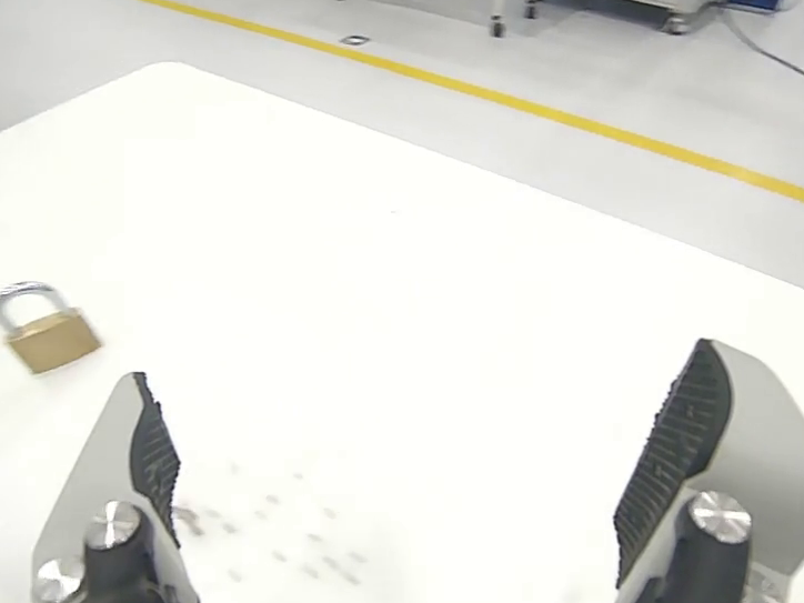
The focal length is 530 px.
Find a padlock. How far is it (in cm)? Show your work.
Location: (54, 339)
Opposite edges: (6, 340), (71, 308)
Size in the image = √((71 − 6)² + (340 − 308)²) = 72 px
Physical size ≈ 4.3 cm
Depth = focal length × physical size / size in the image = 530 × 4.3 / 72 = 31.7 cm
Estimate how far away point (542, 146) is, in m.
1.933
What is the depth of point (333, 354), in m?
0.328
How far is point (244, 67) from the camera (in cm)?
244.6
